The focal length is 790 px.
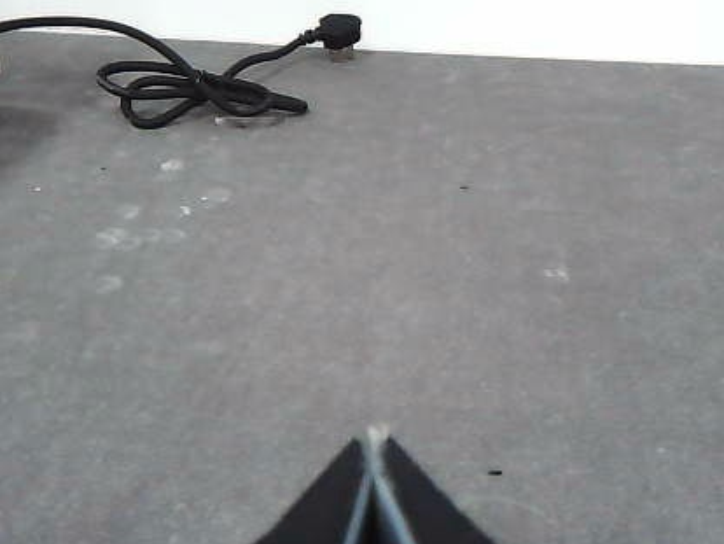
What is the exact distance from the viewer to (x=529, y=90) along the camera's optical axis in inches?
25.47

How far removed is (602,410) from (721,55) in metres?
0.514

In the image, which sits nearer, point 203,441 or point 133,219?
point 203,441

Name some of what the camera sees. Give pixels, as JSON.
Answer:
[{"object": "cord", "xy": [194, 79]}]

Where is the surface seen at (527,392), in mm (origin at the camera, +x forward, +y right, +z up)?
(323, 68, -50)

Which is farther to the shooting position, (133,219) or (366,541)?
(133,219)

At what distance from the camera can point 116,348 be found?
1.110ft

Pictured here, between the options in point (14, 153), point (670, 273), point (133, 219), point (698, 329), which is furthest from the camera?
point (14, 153)

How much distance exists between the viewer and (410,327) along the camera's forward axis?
359mm

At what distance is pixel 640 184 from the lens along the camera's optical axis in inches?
19.66

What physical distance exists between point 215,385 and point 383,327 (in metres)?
0.082

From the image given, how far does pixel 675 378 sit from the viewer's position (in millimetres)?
334

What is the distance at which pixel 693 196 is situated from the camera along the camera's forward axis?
0.487m

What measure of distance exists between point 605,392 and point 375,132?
29.4 cm

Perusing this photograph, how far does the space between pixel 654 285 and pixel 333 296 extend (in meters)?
0.163

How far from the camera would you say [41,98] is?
1.912 feet

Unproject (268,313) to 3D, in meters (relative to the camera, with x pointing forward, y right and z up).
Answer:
(0.365, -0.043, -0.020)

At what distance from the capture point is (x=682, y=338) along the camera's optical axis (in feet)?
1.175
